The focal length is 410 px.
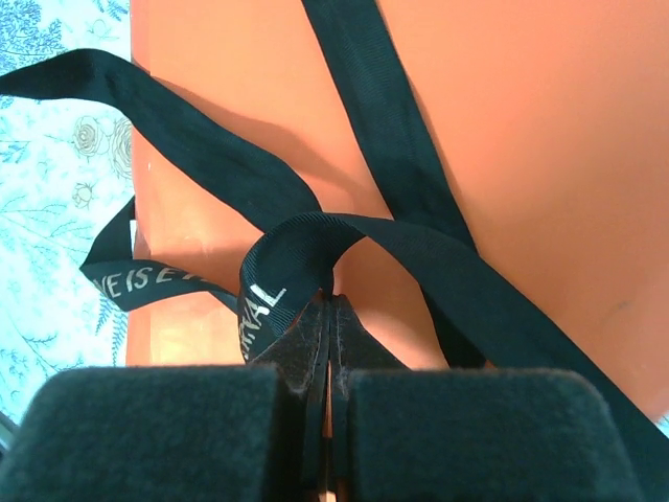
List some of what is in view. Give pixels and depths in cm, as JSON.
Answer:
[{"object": "ribbon", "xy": [304, 241], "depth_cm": 13.5}, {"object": "paper", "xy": [544, 157], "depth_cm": 12.5}]

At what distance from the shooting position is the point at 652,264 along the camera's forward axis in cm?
12.1

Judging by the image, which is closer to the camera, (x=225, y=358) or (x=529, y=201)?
(x=529, y=201)

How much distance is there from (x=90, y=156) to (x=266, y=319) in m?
0.21

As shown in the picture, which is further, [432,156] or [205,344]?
[205,344]

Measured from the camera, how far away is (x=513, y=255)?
13.4cm

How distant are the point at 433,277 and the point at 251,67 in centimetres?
10.3

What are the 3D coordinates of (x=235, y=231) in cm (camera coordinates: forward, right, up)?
(16.9, -4.1, 0.7)

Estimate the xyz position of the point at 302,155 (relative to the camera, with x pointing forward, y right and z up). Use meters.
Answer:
(0.156, -0.013, 0.036)

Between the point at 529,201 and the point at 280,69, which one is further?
the point at 280,69

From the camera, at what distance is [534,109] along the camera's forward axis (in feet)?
0.40

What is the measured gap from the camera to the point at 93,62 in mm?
170

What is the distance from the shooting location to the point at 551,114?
0.12 metres

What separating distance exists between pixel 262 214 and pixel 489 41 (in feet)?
0.32

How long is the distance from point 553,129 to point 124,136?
242 millimetres

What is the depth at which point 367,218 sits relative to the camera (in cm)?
13.4

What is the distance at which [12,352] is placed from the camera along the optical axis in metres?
0.33

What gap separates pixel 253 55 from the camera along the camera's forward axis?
0.504 feet
